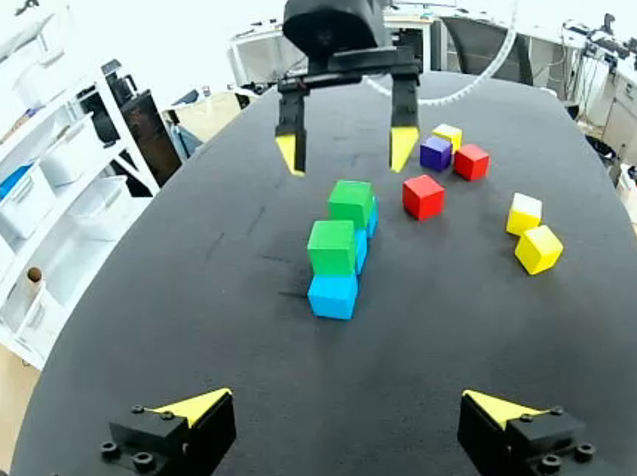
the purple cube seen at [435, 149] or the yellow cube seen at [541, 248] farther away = The purple cube.
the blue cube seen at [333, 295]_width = 0.03 meters.
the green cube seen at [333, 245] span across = 0.03 meters.
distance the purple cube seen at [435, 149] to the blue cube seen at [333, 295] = 0.23 meters.
